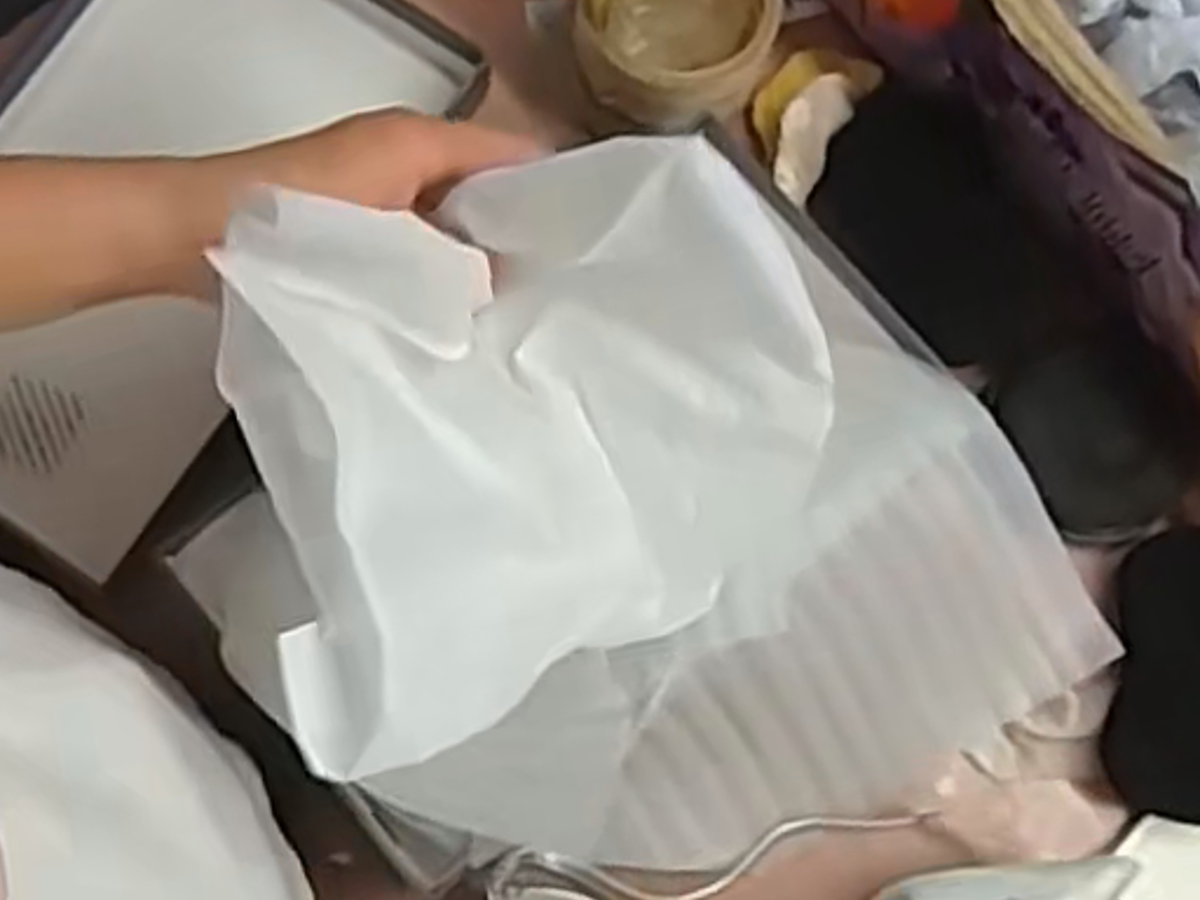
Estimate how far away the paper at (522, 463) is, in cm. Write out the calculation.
Edge pixels: (493, 169), (493, 727)
Real size ≈ 17.6 cm
Size in the image = 727 − 169 = 558 px
Focal length ≈ 1420 px
Distance from the camera = focal length × real size / size in the image = 1420 × 17.6 / 558 = 44.8 cm
